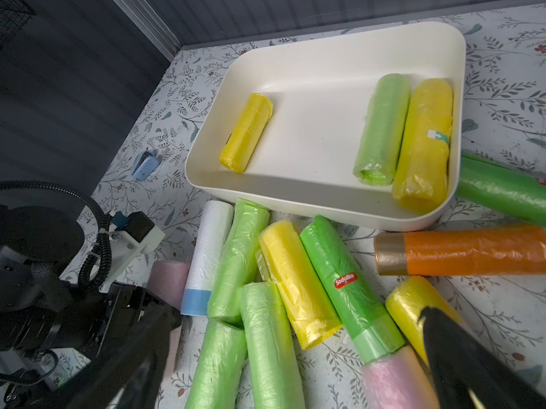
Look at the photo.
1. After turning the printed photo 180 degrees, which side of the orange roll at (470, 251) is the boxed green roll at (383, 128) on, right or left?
right
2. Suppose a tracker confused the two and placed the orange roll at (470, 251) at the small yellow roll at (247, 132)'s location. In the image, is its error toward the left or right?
left
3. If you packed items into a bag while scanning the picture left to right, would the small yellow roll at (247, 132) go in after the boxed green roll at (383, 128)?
no
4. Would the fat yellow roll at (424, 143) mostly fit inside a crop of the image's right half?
yes
